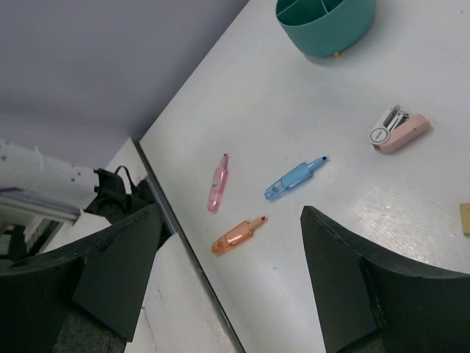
Where's the pink pen located at (219,179) relative to the claw, left or right? Answer in JSON.
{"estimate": "left"}
Depth to the teal organiser located at (322,27), please. (in cm) Answer in JSON.
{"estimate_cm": 43.5}
What is the distance between the camera and the orange pen located at (242,232) in cm? Answer in JSON.
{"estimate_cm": 47.1}
From the wrist camera view, how far is the blue marker located at (302,172) from the fingertips in cm? Answer in JSON.
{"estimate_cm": 30.9}
Along the gripper's forward direction, how far do the fingertips have left to the pink pen located at (219,179) in cm? Answer in JSON.
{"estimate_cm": 26.3}
